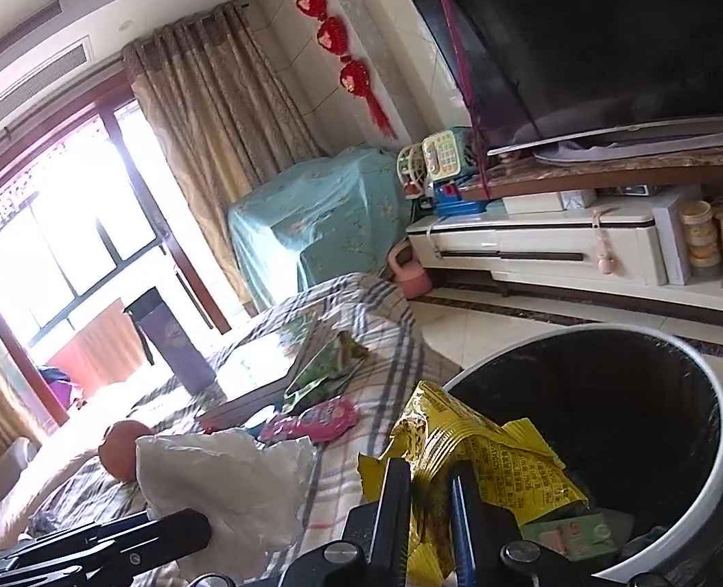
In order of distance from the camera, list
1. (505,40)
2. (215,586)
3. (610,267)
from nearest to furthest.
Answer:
(215,586), (610,267), (505,40)

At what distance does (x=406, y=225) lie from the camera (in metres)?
1.935

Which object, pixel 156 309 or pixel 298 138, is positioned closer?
pixel 156 309

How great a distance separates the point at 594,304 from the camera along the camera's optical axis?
46.47 inches

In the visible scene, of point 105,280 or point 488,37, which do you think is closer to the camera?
point 488,37

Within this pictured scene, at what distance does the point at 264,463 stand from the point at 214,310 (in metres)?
2.736

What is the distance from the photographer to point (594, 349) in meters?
0.266

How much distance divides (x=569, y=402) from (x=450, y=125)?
5.923 ft

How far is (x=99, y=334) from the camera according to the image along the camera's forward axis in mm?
3432

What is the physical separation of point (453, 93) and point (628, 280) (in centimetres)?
117.2

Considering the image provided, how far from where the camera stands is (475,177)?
149.7cm

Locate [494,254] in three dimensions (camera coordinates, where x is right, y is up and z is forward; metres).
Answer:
(0.467, 0.146, 1.454)

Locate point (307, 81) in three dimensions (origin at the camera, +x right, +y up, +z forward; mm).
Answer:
(-407, 1454, 2629)

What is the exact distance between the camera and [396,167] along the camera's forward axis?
1.922 meters

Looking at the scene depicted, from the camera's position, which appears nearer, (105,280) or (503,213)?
(503,213)

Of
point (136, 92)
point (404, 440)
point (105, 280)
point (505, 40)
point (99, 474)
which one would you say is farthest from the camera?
point (105, 280)

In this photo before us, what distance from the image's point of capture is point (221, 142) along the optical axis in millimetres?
2495

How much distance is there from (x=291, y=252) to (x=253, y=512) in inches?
70.06

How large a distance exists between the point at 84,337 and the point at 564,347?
4.145 meters

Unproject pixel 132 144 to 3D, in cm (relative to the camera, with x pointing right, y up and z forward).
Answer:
(-155.5, 104.9, 243.1)

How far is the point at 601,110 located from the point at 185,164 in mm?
2265

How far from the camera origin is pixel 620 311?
1.076 metres

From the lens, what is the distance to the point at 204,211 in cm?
247.8
